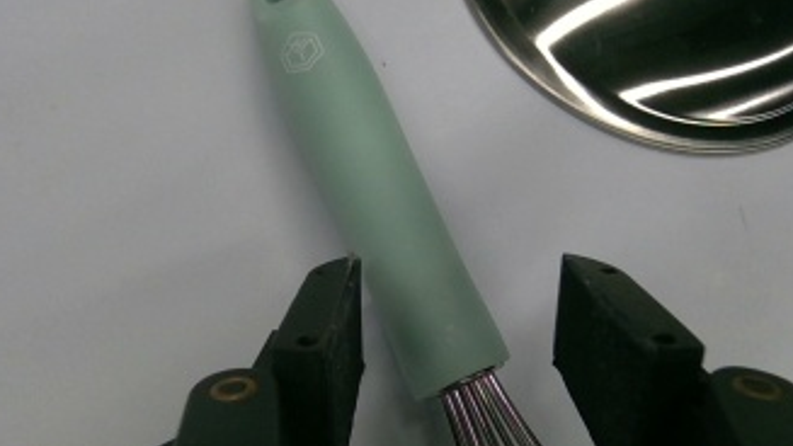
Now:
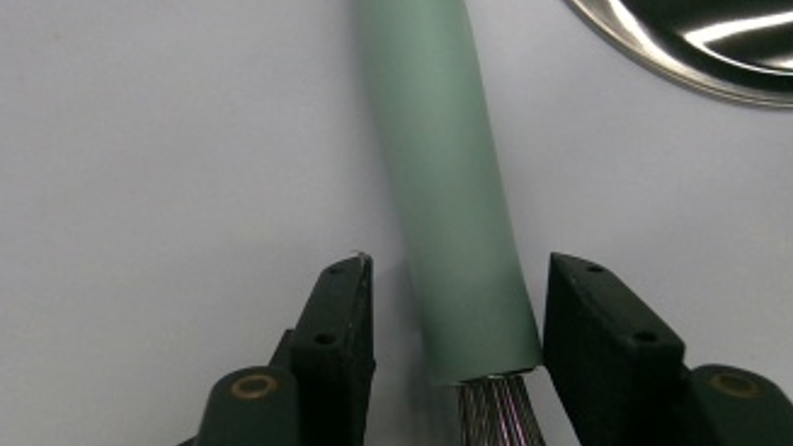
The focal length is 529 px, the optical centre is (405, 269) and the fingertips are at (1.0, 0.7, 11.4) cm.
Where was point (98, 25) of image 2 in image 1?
[88, 97]
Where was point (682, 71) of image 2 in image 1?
[618, 124]
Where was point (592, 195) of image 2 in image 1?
[538, 232]
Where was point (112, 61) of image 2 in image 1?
[101, 128]
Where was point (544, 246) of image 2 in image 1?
[492, 276]
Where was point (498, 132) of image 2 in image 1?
[431, 175]
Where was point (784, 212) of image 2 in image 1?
[716, 245]
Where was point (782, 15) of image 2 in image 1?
[701, 75]
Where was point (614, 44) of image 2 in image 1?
[557, 103]
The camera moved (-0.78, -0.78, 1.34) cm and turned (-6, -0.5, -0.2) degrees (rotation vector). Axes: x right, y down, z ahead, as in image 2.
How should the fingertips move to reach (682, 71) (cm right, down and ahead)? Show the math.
Same point in image 1: (618, 124)
Lens distortion: small
Without the rotation = (618, 124) rotated by (6, 0.5, 0.2) degrees = (632, 63)
Shift in x = 632 - 682 = -50 px
Pixels from centre = 632 - 405 = 227 px
Depth = (focal length * move right - pixels from centre * move ahead) / shift = (529 * (-0.78) - 227 * 1.34) / (-50) = (-412.62 - 304.18) / (-50) = -716.8 / (-50) = 14.3 cm
Right of the camera = (x - centre x) * depth / focal length = (682 - 405) * 14.3 / 529 = 7.5 cm
Down from the camera = (y - centre y) * depth / focal length = (71 - 269) * 14.3 / 529 = -5.4 cm
Offset = (right, down, depth) - fingertips = (7.5, -5.4, 14.3) - (1.0, 0.7, 11.4) = (6.5, -6.1, 2.9) cm
Would closing now pinch that exact spot? no
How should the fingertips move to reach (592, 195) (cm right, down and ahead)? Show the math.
Same point in image 1: (538, 232)
Lens distortion: small
Without the rotation = (538, 232) rotated by (6, 0.5, 0.2) degrees = (545, 176)
Shift in x = 545 - 592 = -47 px
Pixels from centre = 545 - 405 = 140 px
Depth = (focal length * move right - pixels from centre * move ahead) / shift = (529 * (-0.78) - 140 * 1.34) / (-47) = (-412.62 - 187.6) / (-47) = -600.22 / (-47) = 12.8 cm
Right of the camera = (x - centre x) * depth / focal length = (592 - 405) * 12.8 / 529 = 4.5 cm
Down from the camera = (y - centre y) * depth / focal length = (195 - 269) * 12.8 / 529 = -1.8 cm
Offset = (right, down, depth) - fingertips = (4.5, -1.8, 12.8) - (1.0, 0.7, 11.4) = (3.5, -2.5, 1.4) cm
Would closing now pinch that exact spot? no
